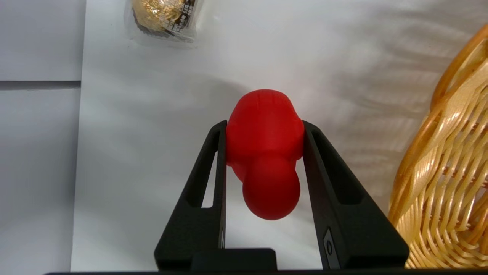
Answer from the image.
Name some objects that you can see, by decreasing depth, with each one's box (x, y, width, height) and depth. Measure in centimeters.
1. wrapped chocolate candy: [131, 0, 70, 42], 14.3 cm
2. wicker basket: [389, 26, 99, 242], 12.6 cm

